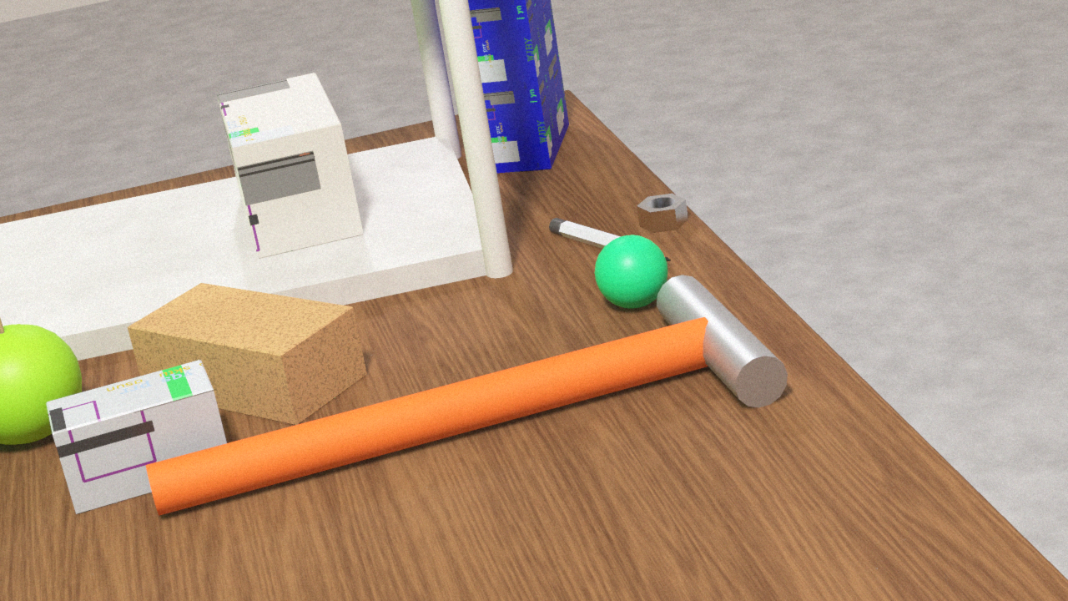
Out of the nut located at (662, 213) and the box located at (255, 348), which one is the farther away? Reply in plain English. Out of the nut located at (662, 213) and the box located at (255, 348), the one further from the camera is the nut.
Judging by depth only, is the ball located at (631, 271) nearer to the viewer than point (19, 260)? Return a boolean. True
Is it point (956, 331) or the hammer located at (486, 401) that's closer to the camera? Reply in plain English. Comparing how far point (956, 331) and the hammer located at (486, 401) are from the camera, the nearer is the hammer located at (486, 401).
Which of point (1018, 108) and point (133, 2) is at the front, depth-wise? Reply in plain English. Comparing point (1018, 108) with point (133, 2), the nearer to the camera is point (1018, 108).
Looking at this photo, what's the depth of point (78, 154)? Reply in plain English. Point (78, 154) appears at a camera distance of 410.9 cm.
Give me the direct distance from point (78, 154) to the hammer located at (486, 401). Reply in plain English. In the real scene, point (78, 154) and the hammer located at (486, 401) are separated by 342.9 cm, point to point.
For this image, determine the depth of point (194, 385). Reply in plain English. The scene depth at point (194, 385) is 86.2 cm.
need distance the nut located at (662, 213) to the ball located at (631, 271)
Reply in plain English. The nut located at (662, 213) and the ball located at (631, 271) sit about 11.9 cm from each other.
